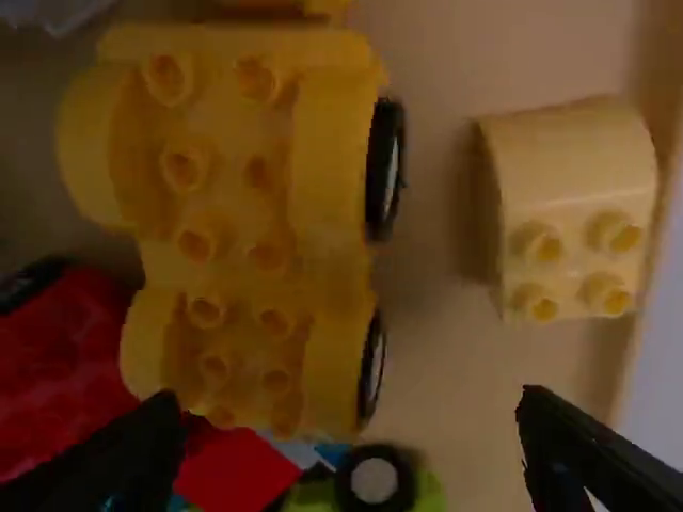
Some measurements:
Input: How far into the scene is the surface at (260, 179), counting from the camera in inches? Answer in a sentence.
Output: In this image, the depth of the surface at (260, 179) is roughly 3.1 inches.
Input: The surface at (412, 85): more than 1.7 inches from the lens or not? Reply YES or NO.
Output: YES
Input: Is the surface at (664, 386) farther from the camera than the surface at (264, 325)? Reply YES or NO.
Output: YES
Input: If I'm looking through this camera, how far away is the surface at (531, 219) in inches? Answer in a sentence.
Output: Along the camera's viewing axis, the surface at (531, 219) is 3.6 inches out.
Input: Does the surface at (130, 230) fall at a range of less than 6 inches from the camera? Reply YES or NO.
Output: YES
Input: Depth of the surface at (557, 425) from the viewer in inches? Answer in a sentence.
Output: Judging by eye, the surface at (557, 425) is 3.0 inches from the camera.
